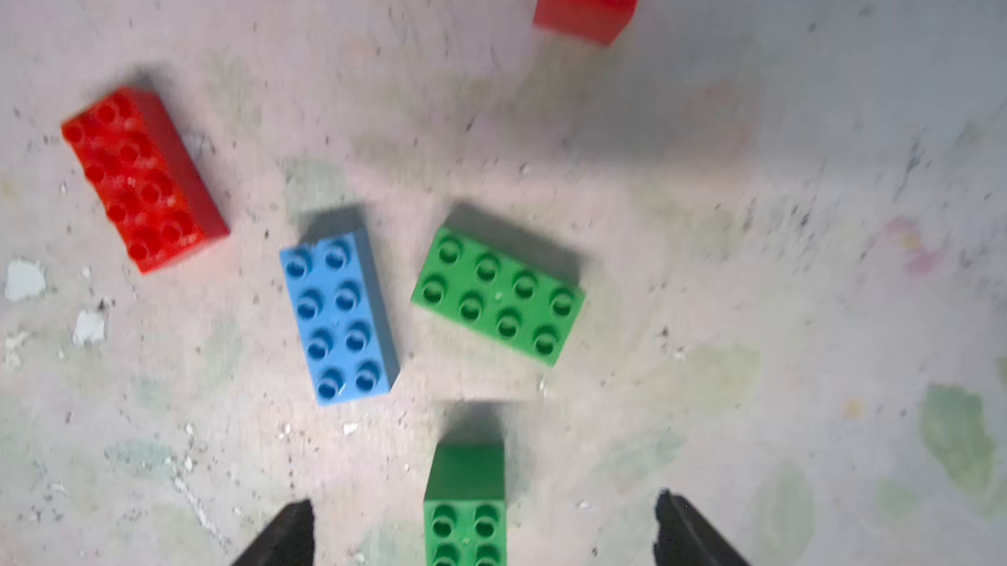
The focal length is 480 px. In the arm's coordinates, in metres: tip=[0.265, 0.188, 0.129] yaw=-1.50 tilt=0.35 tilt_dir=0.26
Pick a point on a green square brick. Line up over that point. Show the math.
Green square brick: at (464, 492)
Going straight down, the gripper lands at: (491, 346)
Offset right in the picture ≈ -0.010 m
Offset up in the picture ≈ -0.052 m
Picture right, in the arm's axes = (cos(yaw), sin(yaw)) = (cos(-1.50), sin(-1.50)) = (0.071, -0.997)
Picture up, in the arm's axes = (-sin(yaw), cos(yaw)) = (0.997, 0.071)
Move = offset right · picture right + offset up · picture up = -0.010 · (0.071, -0.997) + (-0.052) · (0.997, 0.071) = (-0.053, 0.006) m
Target = tip + move = (0.265, 0.188) + (-0.053, 0.006) = (0.212, 0.194) m
Distance to move = √((-0.053)² + 0.006²) = 0.053 m
Lined up before moving (within 0.02 m)? 0.053 ≥ 0.02, so no
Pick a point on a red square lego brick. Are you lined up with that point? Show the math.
Red square lego brick: at (124, 141)
Going straight down, the gripper lands at: (491, 346)
Offset right in the picture ≈ -0.148 m
Offset up in the picture ≈ 0.076 m
Picture right, in the arm's axes = (cos(yaw), sin(yaw)) = (cos(-1.50), sin(-1.50)) = (0.071, -0.997)
Picture up, in the arm's axes = (-sin(yaw), cos(yaw)) = (0.997, 0.071)
Move = offset right · picture right + offset up · picture up = -0.148 · (0.071, -0.997) + 0.076 · (0.997, 0.071) = (0.065, 0.153) m
Target = tip + move = (0.265, 0.188) + (0.065, 0.153) = (0.330, 0.341) m
Distance to move = √(0.065² + 0.153²) = 0.166 m
Lined up (within 0.02 m)? 0.166 ≥ 0.02, so no
